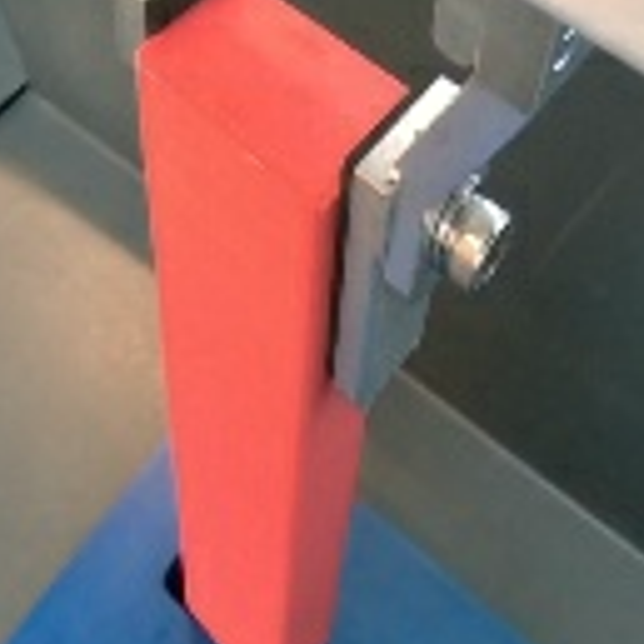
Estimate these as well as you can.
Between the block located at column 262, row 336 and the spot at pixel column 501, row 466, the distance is 218 millimetres.
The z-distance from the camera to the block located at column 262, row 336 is 134 millimetres.
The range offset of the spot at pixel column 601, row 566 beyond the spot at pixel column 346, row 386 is 175 millimetres.
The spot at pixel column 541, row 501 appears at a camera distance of 323 millimetres.
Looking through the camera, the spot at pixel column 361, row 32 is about 314 millimetres away.
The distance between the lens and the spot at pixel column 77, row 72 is 408 millimetres.
